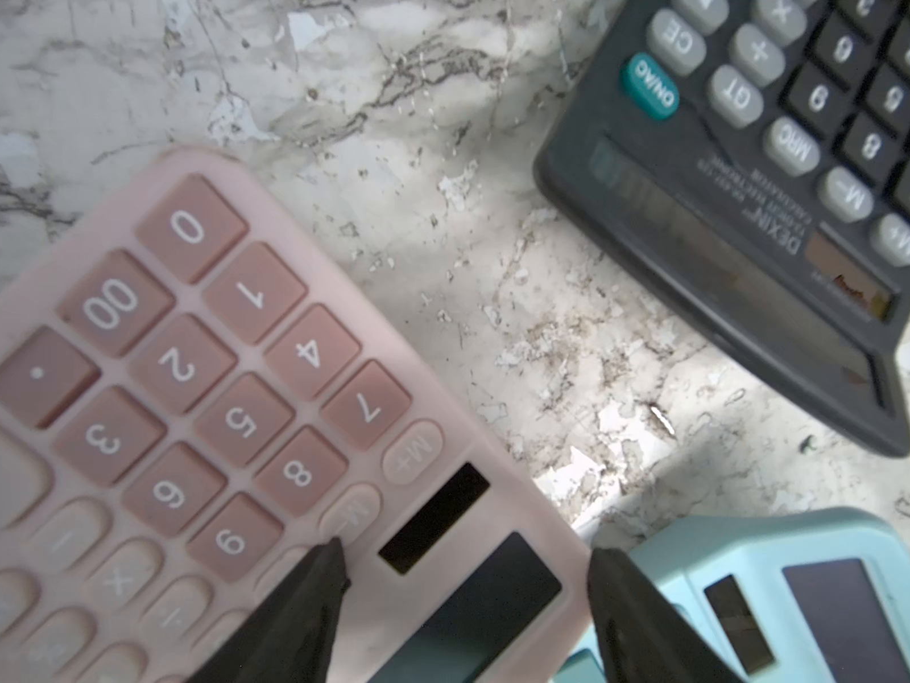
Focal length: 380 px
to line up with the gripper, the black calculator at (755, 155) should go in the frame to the left.
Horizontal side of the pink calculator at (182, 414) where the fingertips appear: right
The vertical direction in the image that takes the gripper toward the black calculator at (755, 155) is up.
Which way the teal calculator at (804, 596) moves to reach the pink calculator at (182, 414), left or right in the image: left.
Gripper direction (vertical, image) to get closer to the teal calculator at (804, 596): down.
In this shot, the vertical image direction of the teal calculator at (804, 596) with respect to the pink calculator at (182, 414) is down.
